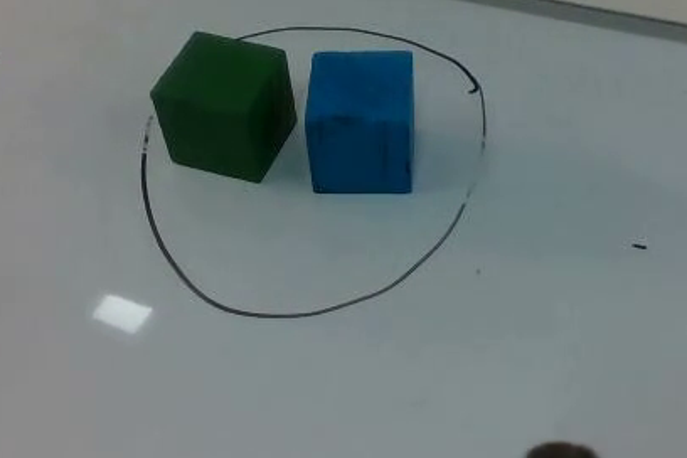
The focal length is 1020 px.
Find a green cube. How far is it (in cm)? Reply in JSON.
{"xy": [221, 98], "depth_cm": 48.8}
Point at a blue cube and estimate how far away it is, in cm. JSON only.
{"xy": [361, 103], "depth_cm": 47.9}
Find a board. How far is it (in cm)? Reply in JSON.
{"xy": [600, 275], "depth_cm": 47.7}
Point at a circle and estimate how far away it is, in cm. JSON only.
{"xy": [270, 250], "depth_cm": 49.3}
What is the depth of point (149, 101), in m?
0.566
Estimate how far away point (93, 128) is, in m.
0.553
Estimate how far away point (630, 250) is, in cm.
48.6
